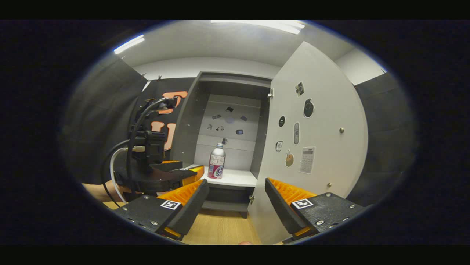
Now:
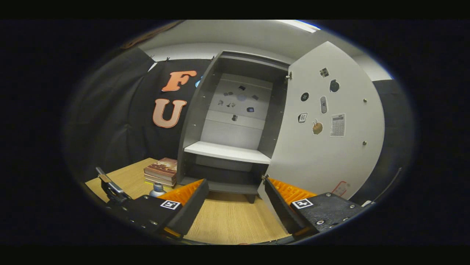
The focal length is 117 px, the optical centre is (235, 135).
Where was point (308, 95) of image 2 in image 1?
[284, 120]
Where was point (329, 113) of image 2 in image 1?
[300, 145]
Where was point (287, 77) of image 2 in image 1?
[269, 95]
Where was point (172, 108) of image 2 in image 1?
[167, 131]
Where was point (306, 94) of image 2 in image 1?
[283, 118]
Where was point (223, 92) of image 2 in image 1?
[211, 116]
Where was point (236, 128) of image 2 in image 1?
[226, 151]
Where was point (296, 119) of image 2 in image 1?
[274, 146]
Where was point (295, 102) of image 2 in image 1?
[274, 127]
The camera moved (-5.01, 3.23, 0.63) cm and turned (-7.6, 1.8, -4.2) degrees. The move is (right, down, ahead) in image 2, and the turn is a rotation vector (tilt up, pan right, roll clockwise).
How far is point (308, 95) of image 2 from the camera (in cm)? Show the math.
Match in image 1: (284, 120)
Lens distortion: too large to triangulate
Estimated depth ≈ 16.1 cm
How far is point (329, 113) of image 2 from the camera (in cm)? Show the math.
Match in image 1: (300, 145)
Lens distortion: too large to triangulate
Estimated depth ≈ 11.0 cm
